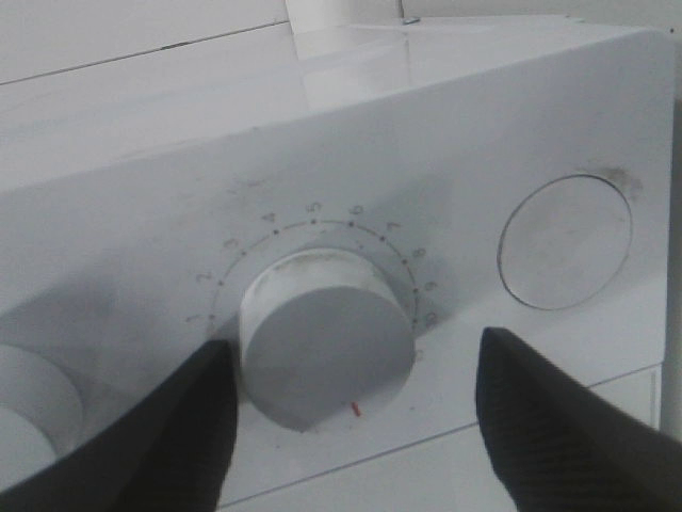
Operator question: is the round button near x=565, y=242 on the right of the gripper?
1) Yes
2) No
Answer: 1
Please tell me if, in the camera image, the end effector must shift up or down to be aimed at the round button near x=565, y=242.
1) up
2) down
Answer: 1
